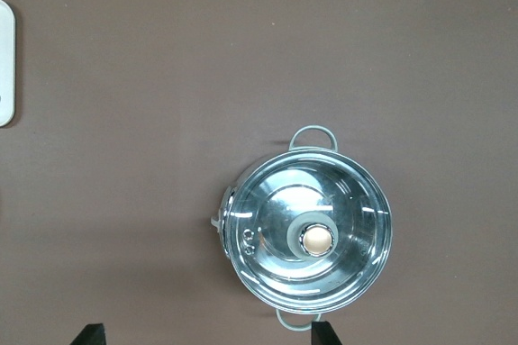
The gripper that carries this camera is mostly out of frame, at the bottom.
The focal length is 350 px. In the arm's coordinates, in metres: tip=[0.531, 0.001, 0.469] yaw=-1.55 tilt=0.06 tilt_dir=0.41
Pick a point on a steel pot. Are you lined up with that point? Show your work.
Steel pot: at (310, 241)
Where the gripper would land: (228, 227)
Error right in the picture ≈ 0.109 m
Error up in the picture ≈ -0.011 m
Picture right, in the arm's axes = (cos(yaw), sin(yaw)) = (cos(-1.55), sin(-1.55)) = (0.021, -1.000)
Picture up, in the arm's axes = (-sin(yaw), cos(yaw)) = (1.000, 0.021)
Move = error right · picture right + error up · picture up = 0.109 · (0.021, -1.000) + (-0.011) · (1.000, 0.021) = (-0.009, -0.109) m
Goal = tip + move = (0.531, 0.001) + (-0.009, -0.109) = (0.522, -0.108) m
Distance to move = √((-0.009)² + (-0.109)²) = 0.109 m
Lined up (within 0.02 m)? 0.109 ≥ 0.02, so no
